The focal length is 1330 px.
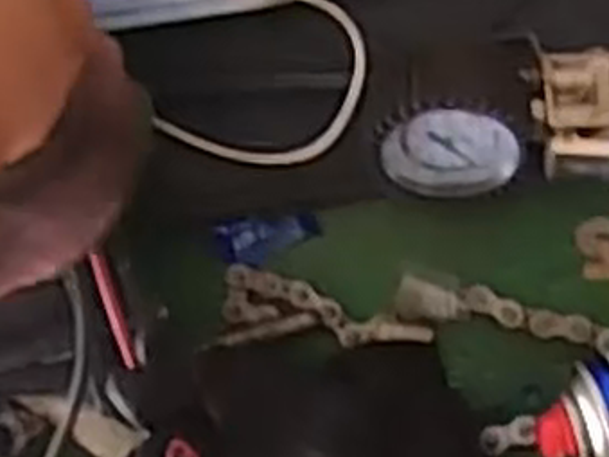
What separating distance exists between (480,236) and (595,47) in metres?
0.109

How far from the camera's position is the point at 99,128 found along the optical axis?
550mm

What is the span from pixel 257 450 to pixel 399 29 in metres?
0.197

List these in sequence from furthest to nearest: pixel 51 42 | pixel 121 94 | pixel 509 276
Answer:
1. pixel 509 276
2. pixel 121 94
3. pixel 51 42

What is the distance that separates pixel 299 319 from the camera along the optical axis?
62.2 centimetres

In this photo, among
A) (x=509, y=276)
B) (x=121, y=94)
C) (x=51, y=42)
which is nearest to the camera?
(x=51, y=42)

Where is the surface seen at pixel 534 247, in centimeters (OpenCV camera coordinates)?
(10.9, 0.9, 62.6)

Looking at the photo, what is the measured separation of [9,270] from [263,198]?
136mm

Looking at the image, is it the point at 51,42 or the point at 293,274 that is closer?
the point at 51,42

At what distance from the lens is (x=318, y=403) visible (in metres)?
0.567

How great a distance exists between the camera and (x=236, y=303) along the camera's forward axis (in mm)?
637

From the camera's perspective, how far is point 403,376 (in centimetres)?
56.2

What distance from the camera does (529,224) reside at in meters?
0.626

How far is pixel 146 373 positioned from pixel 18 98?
0.165 meters

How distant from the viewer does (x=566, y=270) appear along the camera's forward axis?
62.3 cm

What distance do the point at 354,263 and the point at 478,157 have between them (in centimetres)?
10.6

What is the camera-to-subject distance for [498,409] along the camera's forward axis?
61.0cm

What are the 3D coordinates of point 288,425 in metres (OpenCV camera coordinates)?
(-0.006, 0.083, 0.570)

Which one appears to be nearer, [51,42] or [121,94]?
[51,42]

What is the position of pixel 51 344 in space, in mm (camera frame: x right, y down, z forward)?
(-115, 52, 621)

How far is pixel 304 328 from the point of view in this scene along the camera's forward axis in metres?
0.622

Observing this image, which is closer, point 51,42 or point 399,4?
point 51,42

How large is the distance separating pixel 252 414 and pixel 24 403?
0.447 feet
